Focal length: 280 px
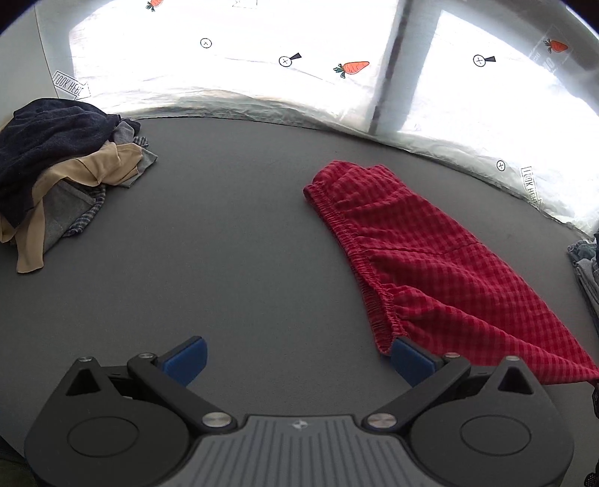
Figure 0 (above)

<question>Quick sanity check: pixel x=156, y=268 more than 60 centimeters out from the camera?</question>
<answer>No.</answer>
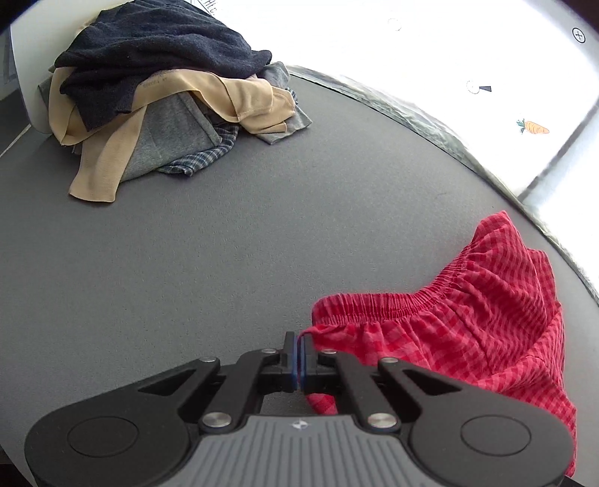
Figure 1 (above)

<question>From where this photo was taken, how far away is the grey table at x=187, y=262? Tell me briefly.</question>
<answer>About 22.4 centimeters.</answer>
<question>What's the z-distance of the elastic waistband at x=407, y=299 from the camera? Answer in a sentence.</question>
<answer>That's 21.4 centimeters.</answer>
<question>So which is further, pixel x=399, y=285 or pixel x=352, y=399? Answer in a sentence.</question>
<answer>Pixel x=399, y=285 sits farther back.</answer>
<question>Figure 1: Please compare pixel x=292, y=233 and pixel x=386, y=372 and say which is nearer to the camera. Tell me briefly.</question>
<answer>Should be pixel x=386, y=372.</answer>
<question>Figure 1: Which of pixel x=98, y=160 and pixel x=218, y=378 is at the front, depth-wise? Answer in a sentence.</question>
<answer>Pixel x=218, y=378 is nearer.</answer>
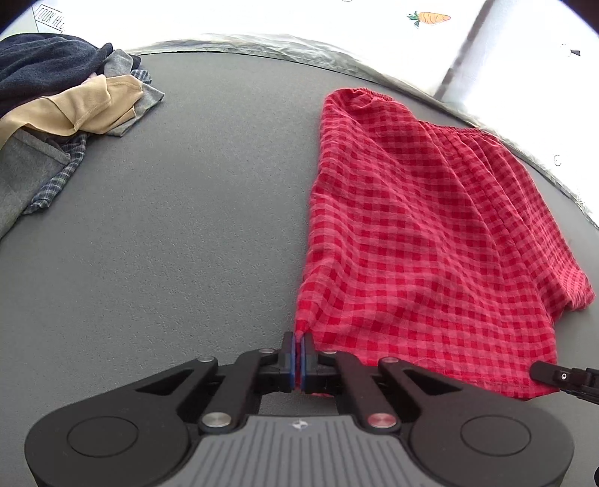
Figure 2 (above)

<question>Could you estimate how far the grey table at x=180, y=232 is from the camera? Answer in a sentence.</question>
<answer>The grey table at x=180, y=232 sits about 20.8 centimeters away.</answer>
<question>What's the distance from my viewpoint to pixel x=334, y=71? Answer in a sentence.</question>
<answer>I'd estimate 39.2 centimeters.</answer>
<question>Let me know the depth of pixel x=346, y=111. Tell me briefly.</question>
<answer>Somewhere near 29.9 centimeters.</answer>
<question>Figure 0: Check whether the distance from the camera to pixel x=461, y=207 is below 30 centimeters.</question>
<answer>No.</answer>
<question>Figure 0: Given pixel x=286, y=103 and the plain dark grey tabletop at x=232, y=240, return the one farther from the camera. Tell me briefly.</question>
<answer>Pixel x=286, y=103, I'd say.</answer>
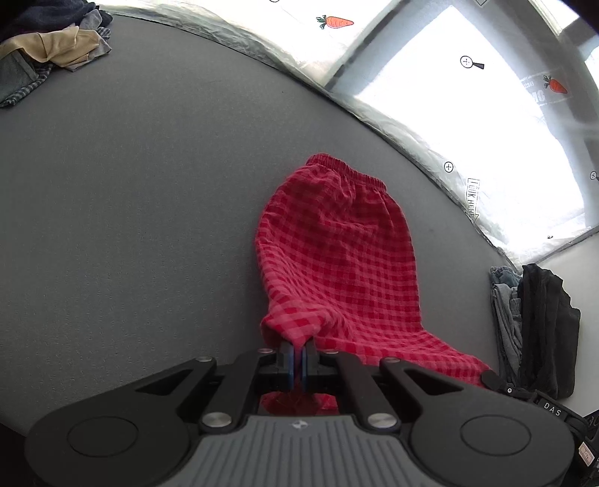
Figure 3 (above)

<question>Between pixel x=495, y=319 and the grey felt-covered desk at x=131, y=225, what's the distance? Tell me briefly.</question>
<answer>Roughly 75.2 centimeters in a straight line.</answer>
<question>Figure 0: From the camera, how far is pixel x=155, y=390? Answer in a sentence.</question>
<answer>Its depth is about 7.1 centimeters.</answer>
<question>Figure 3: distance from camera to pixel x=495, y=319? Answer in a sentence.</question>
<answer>I'd say 56.7 centimeters.</answer>
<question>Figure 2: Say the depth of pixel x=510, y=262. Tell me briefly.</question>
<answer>23.7 centimeters or so.</answer>
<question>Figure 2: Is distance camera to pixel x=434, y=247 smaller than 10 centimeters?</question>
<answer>No.</answer>
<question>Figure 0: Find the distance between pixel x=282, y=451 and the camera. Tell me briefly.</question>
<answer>Close to 5.1 centimeters.</answer>
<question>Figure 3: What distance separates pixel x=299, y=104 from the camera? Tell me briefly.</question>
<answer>Looks like 46.8 centimeters.</answer>
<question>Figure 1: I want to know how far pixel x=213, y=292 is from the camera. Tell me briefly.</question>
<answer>Approximately 21.7 centimeters.</answer>
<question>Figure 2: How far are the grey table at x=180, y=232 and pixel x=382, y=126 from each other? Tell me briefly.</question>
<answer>Approximately 25.1 centimeters.</answer>
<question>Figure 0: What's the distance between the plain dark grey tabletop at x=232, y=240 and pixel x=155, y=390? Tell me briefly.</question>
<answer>Close to 30.4 centimeters.</answer>
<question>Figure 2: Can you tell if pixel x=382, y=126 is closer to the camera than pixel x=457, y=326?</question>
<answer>No.</answer>
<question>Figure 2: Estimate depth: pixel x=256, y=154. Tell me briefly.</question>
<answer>Close to 26.1 centimeters.</answer>
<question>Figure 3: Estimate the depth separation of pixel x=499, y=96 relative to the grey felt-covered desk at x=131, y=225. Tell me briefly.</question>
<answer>Around 12.3 centimeters deeper.</answer>
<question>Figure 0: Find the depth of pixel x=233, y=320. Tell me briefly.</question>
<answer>29.9 centimeters or so.</answer>
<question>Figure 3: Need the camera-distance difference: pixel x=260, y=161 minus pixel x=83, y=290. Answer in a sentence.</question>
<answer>The gap is 15.8 centimeters.</answer>
